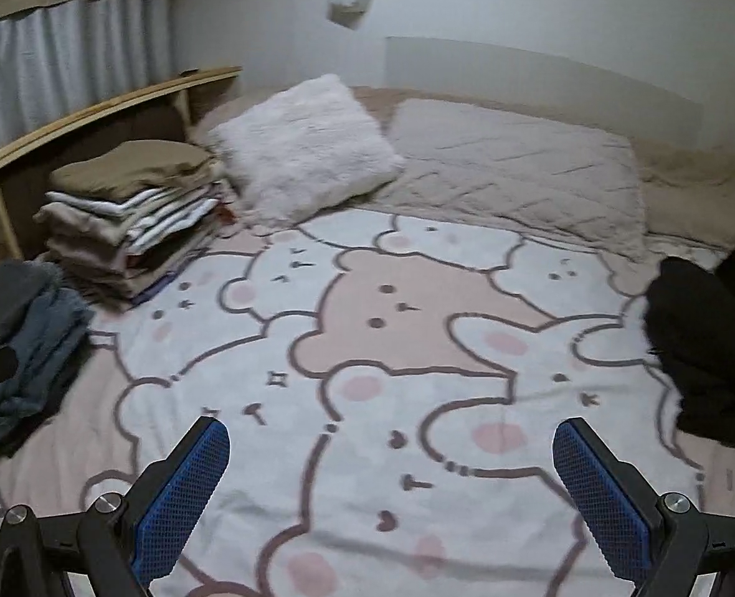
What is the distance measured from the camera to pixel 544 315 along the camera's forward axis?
0.566 metres

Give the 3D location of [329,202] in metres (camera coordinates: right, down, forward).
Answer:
(-0.086, -0.215, 0.839)

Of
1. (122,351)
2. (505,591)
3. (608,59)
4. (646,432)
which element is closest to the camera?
(505,591)

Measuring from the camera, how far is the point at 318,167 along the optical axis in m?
0.799

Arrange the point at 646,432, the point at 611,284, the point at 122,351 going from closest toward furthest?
1. the point at 646,432
2. the point at 122,351
3. the point at 611,284

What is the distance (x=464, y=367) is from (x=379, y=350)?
0.115m

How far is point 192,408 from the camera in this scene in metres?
0.430

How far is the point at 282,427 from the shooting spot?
0.411m

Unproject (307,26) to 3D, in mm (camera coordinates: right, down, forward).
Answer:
(-224, -947, 1088)

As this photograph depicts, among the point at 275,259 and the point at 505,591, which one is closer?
the point at 505,591

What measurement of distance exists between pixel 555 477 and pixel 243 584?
1.073ft

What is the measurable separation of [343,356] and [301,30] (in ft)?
3.929

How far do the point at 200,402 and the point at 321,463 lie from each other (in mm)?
180

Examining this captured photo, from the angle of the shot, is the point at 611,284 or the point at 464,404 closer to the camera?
the point at 464,404

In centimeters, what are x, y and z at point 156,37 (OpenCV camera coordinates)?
(-82.8, -100.6, 106.3)

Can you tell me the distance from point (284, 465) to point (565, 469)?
0.333 m

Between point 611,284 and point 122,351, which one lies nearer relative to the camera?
point 122,351

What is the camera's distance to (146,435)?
38.9cm

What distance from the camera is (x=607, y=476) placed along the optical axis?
0.073 metres

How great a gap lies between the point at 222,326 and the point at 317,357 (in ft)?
0.565

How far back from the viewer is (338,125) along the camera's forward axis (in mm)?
816

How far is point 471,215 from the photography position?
0.819m

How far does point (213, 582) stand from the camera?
0.839ft
